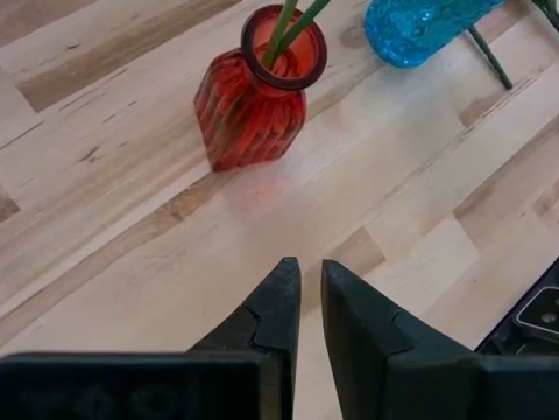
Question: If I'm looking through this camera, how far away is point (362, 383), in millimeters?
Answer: 74 mm.

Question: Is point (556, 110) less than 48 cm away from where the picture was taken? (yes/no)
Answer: Yes.

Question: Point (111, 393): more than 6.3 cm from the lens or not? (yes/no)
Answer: No.

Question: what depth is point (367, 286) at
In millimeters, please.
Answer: 87 mm.

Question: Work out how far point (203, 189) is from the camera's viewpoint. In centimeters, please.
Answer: 25 cm.

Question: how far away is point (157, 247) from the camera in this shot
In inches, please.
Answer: 9 in.

